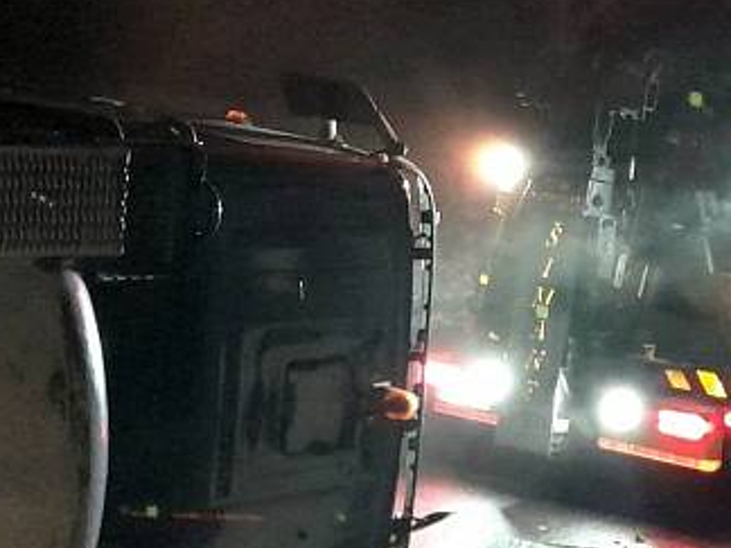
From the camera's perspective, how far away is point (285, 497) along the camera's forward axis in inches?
239

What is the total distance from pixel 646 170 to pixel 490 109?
1275 cm

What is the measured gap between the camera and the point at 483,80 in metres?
22.2

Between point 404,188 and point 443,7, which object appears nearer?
point 404,188

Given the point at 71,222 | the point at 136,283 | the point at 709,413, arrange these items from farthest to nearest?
the point at 709,413 > the point at 136,283 > the point at 71,222

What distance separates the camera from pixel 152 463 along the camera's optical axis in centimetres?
568

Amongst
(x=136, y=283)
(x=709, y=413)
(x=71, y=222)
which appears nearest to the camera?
(x=71, y=222)

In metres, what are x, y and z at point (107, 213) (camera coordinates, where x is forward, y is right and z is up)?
(4.78, -0.69, 0.16)

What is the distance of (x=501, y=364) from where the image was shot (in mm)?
9656

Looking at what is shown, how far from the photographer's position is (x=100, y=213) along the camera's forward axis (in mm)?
4761

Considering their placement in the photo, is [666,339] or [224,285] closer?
[224,285]

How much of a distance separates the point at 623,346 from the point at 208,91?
1280 centimetres

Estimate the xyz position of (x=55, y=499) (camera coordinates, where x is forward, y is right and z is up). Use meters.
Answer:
(4.75, -0.82, -0.60)

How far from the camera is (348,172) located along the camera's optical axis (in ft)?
20.2

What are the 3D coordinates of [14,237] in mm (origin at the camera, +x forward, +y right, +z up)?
(4577, -894, 92)

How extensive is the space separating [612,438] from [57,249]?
5.33m

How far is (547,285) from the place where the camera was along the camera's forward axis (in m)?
9.58

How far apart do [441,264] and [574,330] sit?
7.34 meters

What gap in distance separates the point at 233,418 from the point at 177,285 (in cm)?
49

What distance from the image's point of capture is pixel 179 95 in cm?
2122

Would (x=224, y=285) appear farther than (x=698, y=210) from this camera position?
No

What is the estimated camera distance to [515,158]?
1025cm

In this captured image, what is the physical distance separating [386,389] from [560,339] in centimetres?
331
